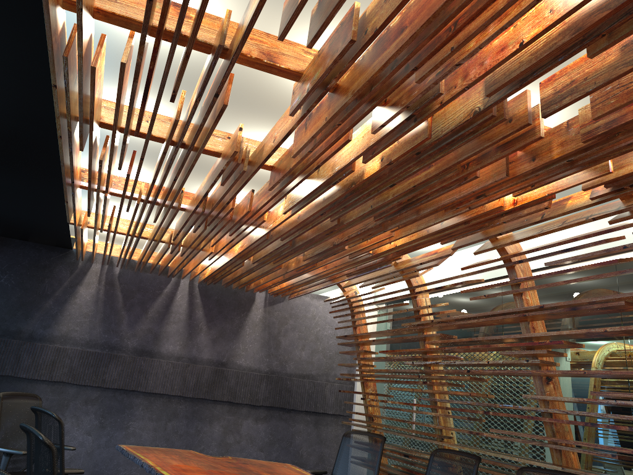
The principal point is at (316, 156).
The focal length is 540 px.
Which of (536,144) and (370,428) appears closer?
(536,144)

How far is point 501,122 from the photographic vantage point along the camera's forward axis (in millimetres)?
2810

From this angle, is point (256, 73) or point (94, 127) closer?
point (94, 127)

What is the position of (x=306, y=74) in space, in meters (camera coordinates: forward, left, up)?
(2.86, 0.05, 0.43)

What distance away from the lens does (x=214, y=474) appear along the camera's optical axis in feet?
15.0

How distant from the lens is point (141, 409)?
25.1 ft

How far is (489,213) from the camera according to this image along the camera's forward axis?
4.13 m

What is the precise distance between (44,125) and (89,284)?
480 centimetres

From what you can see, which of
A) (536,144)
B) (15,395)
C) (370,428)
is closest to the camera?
(536,144)

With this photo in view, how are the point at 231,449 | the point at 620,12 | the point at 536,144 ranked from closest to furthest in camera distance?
the point at 620,12 → the point at 536,144 → the point at 231,449

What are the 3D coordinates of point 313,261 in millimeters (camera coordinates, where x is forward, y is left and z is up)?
(6303, 40, -1229)

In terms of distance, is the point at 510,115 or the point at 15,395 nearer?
the point at 510,115

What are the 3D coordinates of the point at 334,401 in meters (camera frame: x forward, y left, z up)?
(8.67, -0.29, -3.91)

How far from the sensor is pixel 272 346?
8616 millimetres

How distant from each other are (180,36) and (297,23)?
2.70ft

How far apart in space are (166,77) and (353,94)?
96 cm

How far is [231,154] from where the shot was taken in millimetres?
3634

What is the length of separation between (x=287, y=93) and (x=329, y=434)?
21.5ft

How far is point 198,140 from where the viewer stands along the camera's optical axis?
3.81 meters

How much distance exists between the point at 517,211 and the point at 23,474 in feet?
16.0

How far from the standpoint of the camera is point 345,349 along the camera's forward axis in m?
9.05

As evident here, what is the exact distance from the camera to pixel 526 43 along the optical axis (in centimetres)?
220

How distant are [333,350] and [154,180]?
579 cm
